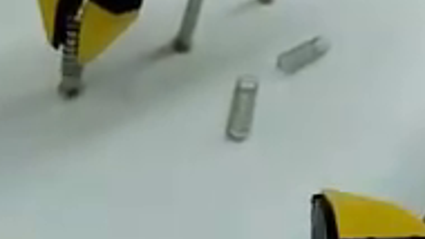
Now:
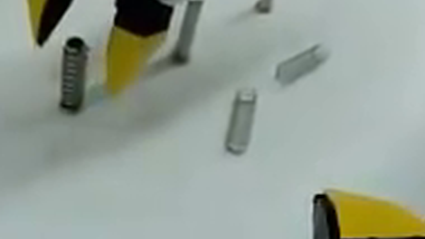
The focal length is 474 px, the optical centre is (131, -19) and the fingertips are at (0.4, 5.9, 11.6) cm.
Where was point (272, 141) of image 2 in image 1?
[273, 131]
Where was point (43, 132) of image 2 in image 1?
[43, 119]
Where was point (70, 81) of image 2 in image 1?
[69, 67]
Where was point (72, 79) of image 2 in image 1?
[71, 65]
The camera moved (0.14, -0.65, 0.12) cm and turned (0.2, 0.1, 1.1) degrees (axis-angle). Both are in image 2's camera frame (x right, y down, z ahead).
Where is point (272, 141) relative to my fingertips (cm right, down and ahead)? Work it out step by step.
Same point in image 1: (273, 131)
Lens distortion: large, but it has little effect on this depth
With the camera's turn undone = (273, 131) rotated by (-0.2, -0.1, -1.1) degrees = (275, 130)
Parallax in y = 130 - 141 = -11 px
Pixels from centre = 130 - (-19) = 149 px
Depth = (focal length × move down - pixels from centre × move ahead) / parallax = (474 × (-0.65) - 149 × 0.12) / (-11) = (-308.1 - 17.88) / (-11) = -325.98 / (-11) = 29.6 cm
Right of the camera ≈ 9.5 cm
Down from the camera ≈ 10.8 cm
From the fingertips = (right, down, depth) - fingertips = (9.5, 10.8, 29.6) - (0.4, 5.9, 11.6) = (9.1, 4.9, 18.0) cm
Is that point where the fingertips would close? no
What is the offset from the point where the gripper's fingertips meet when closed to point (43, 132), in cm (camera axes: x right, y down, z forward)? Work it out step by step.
Same point in image 1: (43, 119)
Lens distortion: too large to triangulate
Depth ≈ 28.7 cm
Right of the camera ≈ -5.6 cm
Down from the camera ≈ 9.6 cm
From the fingertips = (right, down, depth) - fingertips = (-5.6, 9.6, 28.7) - (0.4, 5.9, 11.6) = (-6.0, 3.7, 17.1) cm
Is that point where the fingertips would close? no
